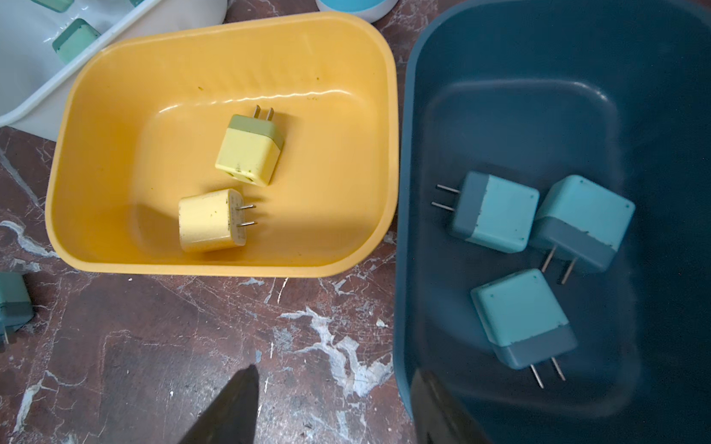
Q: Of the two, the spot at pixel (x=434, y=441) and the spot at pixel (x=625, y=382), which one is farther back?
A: The spot at pixel (x=625, y=382).
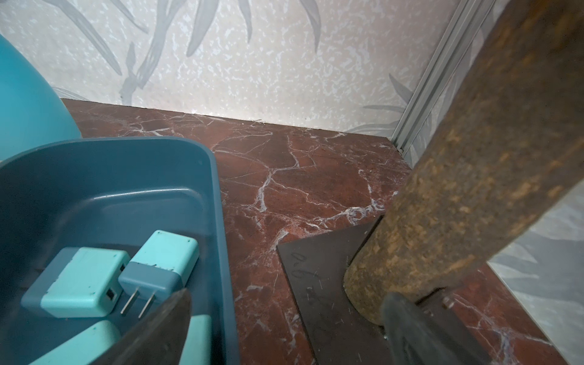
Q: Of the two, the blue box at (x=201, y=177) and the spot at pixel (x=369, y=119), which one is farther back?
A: The spot at pixel (x=369, y=119).
